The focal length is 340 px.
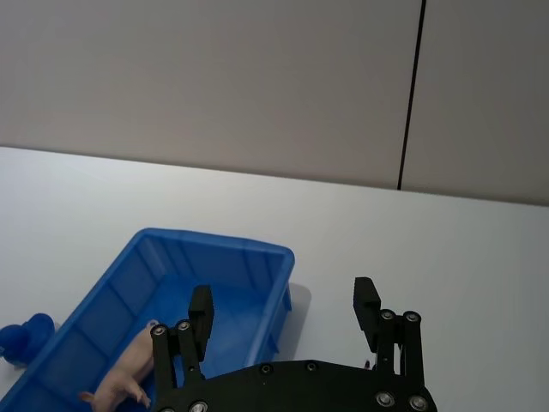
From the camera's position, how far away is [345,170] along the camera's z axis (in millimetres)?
488

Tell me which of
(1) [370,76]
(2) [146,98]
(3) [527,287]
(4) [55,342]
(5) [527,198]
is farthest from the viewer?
(2) [146,98]

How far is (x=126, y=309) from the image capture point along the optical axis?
0.348 metres

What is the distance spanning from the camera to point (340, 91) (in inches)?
16.35

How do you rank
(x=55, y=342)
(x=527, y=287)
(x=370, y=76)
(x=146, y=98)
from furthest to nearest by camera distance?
(x=146, y=98), (x=370, y=76), (x=527, y=287), (x=55, y=342)

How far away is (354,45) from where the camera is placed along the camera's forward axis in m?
0.375

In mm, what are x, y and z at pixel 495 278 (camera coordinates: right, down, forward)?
(229, 75, 345)

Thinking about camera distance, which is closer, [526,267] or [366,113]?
[526,267]

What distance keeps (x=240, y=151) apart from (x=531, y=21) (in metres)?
0.377

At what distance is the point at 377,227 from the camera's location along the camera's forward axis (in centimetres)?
42.1

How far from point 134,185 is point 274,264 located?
0.346 metres

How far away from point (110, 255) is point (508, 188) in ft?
1.711

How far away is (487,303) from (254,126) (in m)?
0.360

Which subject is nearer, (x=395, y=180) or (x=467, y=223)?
(x=467, y=223)

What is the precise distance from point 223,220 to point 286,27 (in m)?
0.257

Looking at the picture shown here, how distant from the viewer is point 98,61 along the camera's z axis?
0.518 metres

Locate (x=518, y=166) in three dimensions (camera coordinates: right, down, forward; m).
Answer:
(0.291, -0.047, 0.397)

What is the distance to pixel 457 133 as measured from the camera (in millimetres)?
397

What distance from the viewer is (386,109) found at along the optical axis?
0.409 meters

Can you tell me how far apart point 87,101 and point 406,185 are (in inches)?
21.37

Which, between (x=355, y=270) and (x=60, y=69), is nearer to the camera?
(x=355, y=270)

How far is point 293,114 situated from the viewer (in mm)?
459

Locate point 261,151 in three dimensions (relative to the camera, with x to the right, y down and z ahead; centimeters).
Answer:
(-1.9, -8.4, 52.1)
